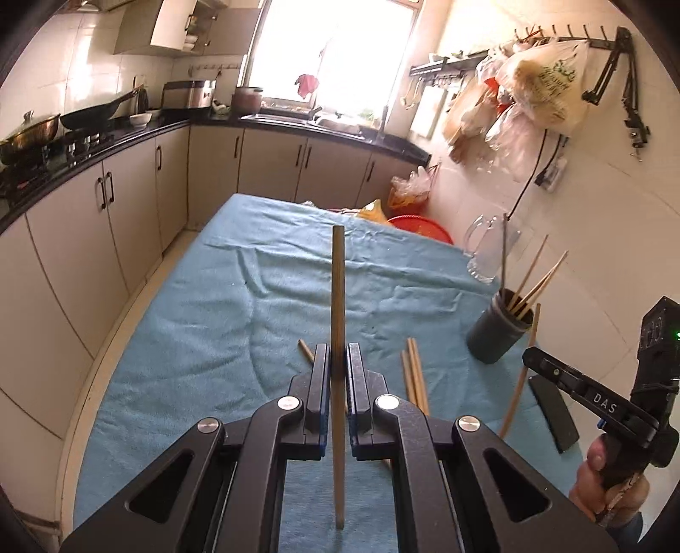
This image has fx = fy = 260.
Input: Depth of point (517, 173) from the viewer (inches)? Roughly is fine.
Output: 24in.
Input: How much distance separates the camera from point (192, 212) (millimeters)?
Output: 1516mm.
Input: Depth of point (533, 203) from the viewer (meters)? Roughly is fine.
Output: 0.61m.
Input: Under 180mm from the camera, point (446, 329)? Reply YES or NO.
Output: NO.
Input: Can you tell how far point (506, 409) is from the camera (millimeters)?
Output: 299mm.
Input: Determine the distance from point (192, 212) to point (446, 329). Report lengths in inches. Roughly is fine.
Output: 67in.
